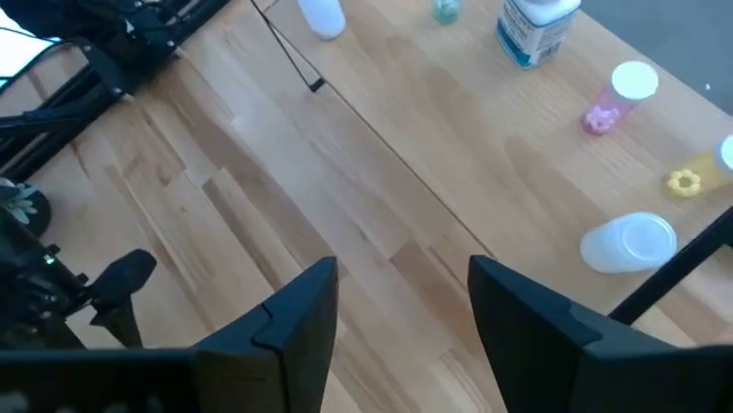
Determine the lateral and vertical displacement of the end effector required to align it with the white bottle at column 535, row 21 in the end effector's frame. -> Right 10.1 centimeters; up 8.7 centimeters.
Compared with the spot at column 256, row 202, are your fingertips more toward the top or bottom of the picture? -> Bottom.
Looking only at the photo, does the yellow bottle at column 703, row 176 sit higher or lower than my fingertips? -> Higher.
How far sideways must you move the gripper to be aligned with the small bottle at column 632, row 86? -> Right 14.9 centimeters.
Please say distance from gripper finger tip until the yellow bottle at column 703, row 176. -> 25.2 centimeters.
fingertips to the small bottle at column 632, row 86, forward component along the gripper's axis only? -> 14.5 centimeters.
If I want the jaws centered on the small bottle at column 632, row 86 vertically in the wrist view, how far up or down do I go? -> Up 4.5 centimeters.
